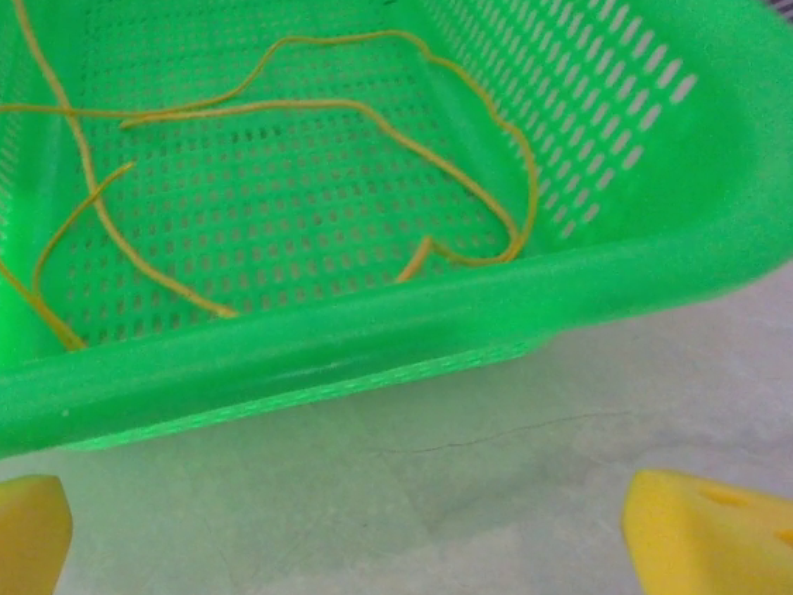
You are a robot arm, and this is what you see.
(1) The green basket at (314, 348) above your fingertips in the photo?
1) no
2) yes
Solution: 2
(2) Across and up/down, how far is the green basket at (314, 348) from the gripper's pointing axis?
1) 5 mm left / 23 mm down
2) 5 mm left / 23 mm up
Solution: 2
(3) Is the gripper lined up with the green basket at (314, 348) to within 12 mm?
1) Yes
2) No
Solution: 2
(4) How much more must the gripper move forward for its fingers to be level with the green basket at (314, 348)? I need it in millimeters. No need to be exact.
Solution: 11 mm
